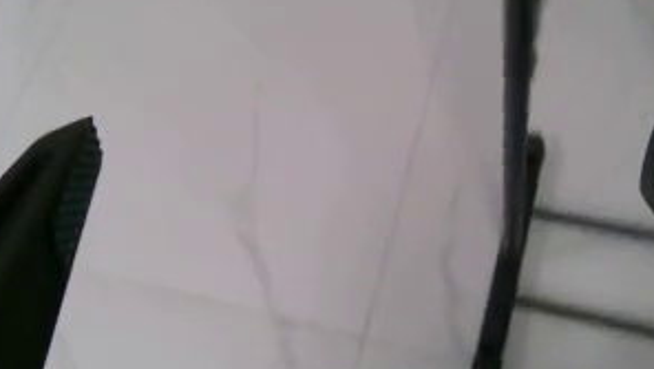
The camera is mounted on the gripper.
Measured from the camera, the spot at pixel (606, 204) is 110 centimetres away.
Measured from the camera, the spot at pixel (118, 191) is 129 centimetres away.
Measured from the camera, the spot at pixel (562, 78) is 120 centimetres away.
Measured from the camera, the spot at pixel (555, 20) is 124 centimetres away.
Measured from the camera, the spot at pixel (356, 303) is 113 centimetres away.
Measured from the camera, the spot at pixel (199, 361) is 114 centimetres away.
